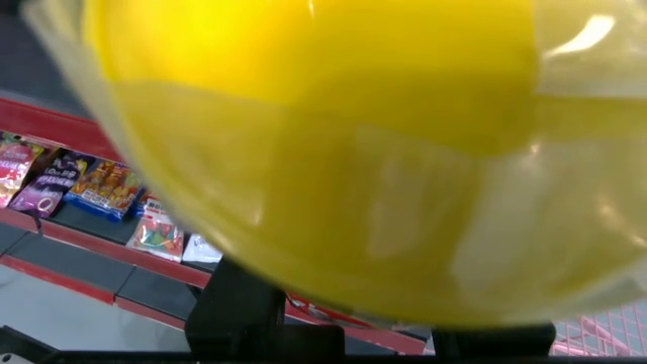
Question: Assess if point (136, 197) is at a larger distance from the camera than point (149, 331). Format: JSON
Answer: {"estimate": false}

Question: How far off is point (121, 178) from whoever took this picture (mm)? Format: JSON
Answer: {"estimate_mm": 770}

Question: How far away from the viewer does point (23, 97) sit (mm)? Format: JSON
Answer: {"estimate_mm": 361}

Question: Are the camera and point (44, 181) separated by more than 390 millimetres? Format: JSON
Answer: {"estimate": true}

